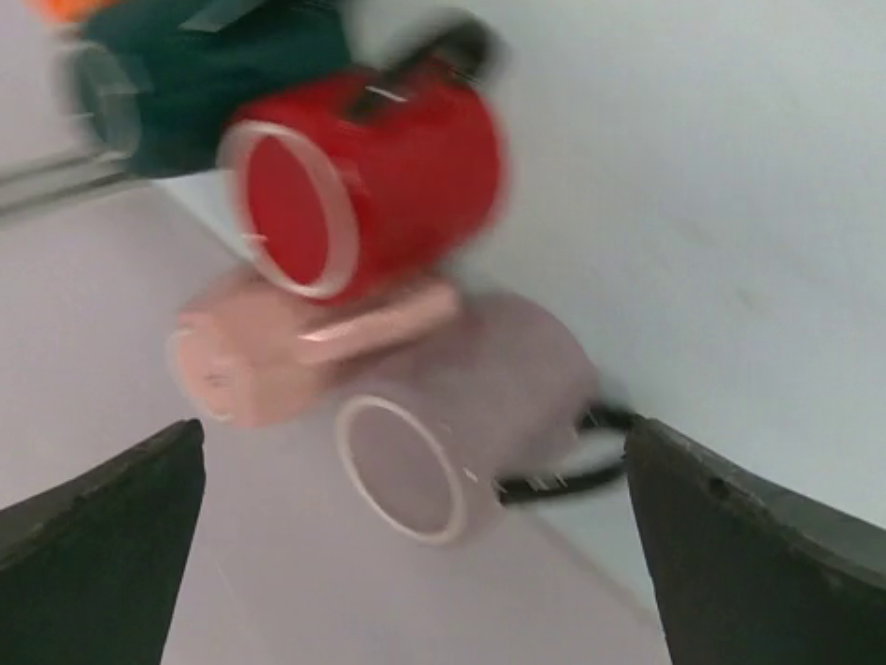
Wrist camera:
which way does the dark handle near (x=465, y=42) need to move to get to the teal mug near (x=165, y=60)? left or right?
Left

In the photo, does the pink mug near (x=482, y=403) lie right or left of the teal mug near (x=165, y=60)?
Right

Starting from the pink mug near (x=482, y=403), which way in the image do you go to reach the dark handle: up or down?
Up

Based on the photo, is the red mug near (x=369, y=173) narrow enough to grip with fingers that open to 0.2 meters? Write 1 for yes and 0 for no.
1

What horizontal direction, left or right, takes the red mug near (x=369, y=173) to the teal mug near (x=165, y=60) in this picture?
Left

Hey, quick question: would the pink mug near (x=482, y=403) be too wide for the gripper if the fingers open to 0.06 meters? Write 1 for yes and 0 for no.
1

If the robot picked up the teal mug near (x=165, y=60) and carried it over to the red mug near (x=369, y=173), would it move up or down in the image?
Down

